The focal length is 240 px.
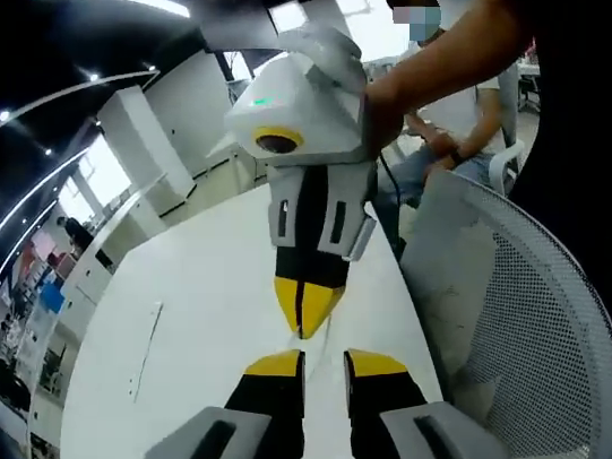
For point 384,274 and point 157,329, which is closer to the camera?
point 384,274

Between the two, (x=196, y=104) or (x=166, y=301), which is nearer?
(x=166, y=301)

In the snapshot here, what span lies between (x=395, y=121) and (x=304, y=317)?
16.4 cm

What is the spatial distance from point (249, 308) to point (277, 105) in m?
0.391

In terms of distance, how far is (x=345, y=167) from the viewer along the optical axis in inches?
5.74

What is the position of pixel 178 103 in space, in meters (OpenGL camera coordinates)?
(-2.554, 2.495, -3.762)

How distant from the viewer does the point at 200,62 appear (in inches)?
133.86

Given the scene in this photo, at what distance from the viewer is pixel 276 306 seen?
39.7 cm

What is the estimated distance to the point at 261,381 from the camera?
2.90 inches

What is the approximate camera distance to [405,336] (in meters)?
0.270

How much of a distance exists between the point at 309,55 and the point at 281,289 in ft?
0.499

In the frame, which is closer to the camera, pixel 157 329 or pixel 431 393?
pixel 431 393

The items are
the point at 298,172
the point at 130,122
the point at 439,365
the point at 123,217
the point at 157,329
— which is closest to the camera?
the point at 298,172

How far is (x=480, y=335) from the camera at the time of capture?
0.192 meters

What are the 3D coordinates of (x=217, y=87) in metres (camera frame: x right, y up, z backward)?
(-1.707, 2.693, -3.749)

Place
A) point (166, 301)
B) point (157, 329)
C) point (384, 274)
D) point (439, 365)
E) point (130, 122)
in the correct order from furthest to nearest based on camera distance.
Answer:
point (130, 122), point (166, 301), point (157, 329), point (384, 274), point (439, 365)

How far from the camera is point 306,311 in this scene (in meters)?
0.160

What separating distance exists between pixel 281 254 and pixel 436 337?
24.0 centimetres

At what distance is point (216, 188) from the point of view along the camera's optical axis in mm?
3535

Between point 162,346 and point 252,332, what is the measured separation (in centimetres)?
25.6

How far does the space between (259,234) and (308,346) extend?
34.0cm

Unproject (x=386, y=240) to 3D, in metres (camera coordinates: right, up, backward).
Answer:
(0.144, -0.019, -0.413)

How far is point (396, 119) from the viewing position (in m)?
0.167
